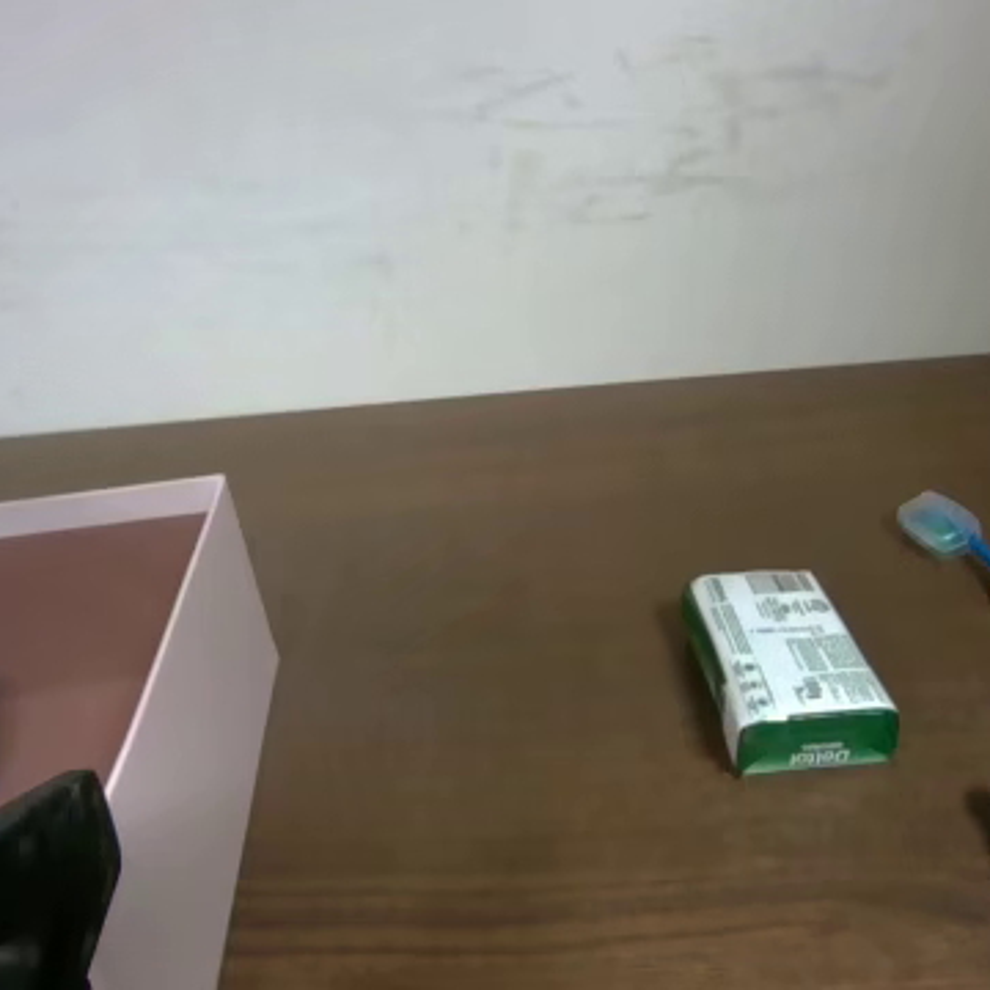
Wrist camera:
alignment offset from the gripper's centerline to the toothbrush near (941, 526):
right 18.8 centimetres; down 11.8 centimetres
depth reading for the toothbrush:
42.0 centimetres
